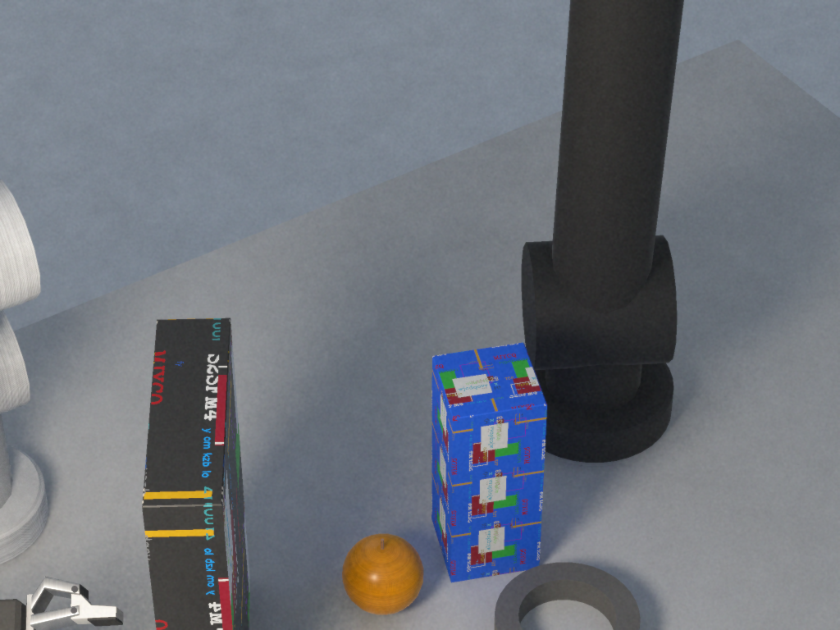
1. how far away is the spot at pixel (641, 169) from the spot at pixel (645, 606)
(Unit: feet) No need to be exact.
1 foot
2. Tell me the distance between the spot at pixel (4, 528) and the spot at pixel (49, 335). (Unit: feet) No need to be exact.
1 foot
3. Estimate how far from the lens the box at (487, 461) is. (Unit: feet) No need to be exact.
6 feet
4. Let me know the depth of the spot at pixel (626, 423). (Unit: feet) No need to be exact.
6 feet
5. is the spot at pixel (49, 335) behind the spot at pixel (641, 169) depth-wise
yep
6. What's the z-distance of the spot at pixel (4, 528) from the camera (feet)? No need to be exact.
6 feet
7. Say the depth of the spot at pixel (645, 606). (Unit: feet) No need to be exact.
6 feet
